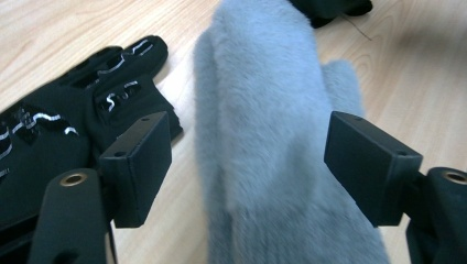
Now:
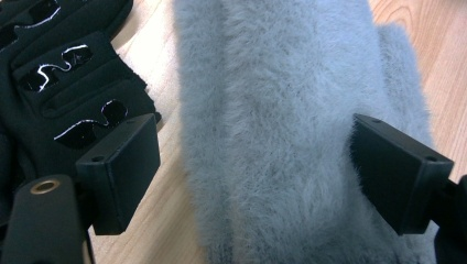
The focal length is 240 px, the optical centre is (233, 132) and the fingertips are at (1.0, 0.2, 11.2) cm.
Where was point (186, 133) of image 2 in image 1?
[198, 138]
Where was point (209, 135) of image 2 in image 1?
[213, 139]
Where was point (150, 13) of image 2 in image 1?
[178, 62]
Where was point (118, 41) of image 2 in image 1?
[157, 79]
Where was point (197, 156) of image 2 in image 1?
[204, 152]
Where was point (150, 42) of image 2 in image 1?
[177, 80]
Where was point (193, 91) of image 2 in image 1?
[203, 112]
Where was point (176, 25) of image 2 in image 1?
[195, 70]
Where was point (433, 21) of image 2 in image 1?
[389, 65]
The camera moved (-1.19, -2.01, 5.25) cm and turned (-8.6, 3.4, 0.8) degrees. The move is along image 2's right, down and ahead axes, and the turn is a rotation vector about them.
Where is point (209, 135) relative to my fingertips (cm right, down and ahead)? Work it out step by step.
Match in image 1: (213, 139)
Lens distortion: small
With the camera's turn undone = (213, 139) rotated by (8.6, -3.4, -0.8) degrees = (198, 103)
Shift in y = 103 - 135 = -32 px
Pixels from centre = 103 - 132 = -29 px
Depth = (focal length * move down - pixels from centre * move ahead) / shift = (240 * (-2.01) - (-29) * 5.25) / (-32) = (-482.4 - (-152.25)) / (-32) = -330.15 / (-32) = 10.3 cm
Right of the camera = (x - centre x) * depth / focal length = (209 - 233) * 10.3 / 240 = -1.0 cm
Down from the camera = (y - centre y) * depth / focal length = (135 - 132) * 10.3 / 240 = 0.1 cm
Offset = (right, down, depth) - fingertips = (-1.0, 0.1, 10.3) - (1.0, 0.2, 11.2) = (-2.0, -0.1, -0.9) cm
If I closed now, would that point be between the fingertips? maybe
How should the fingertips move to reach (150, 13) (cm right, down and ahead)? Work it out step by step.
Match in image 1: (178, 62)
Lens distortion: small
With the camera's turn undone = (178, 62) rotated by (8.6, -3.4, -0.8) degrees = (158, 20)
Shift in x = 158 - 150 = 8 px, too small to triangulate
Depth ≈ 14.1 cm
Right of the camera = (x - centre x) * depth / focal length = (150 - 233) * 14.1 / 240 = -4.9 cm
Down from the camera = (y - centre y) * depth / focal length = (13 - 132) * 14.1 / 240 = -7.0 cm
Offset = (right, down, depth) - fingertips = (-4.9, -7.0, 14.1) - (1.0, 0.2, 11.2) = (-5.9, -7.2, 2.9) cm
If I closed now, would that point be between the fingertips? no
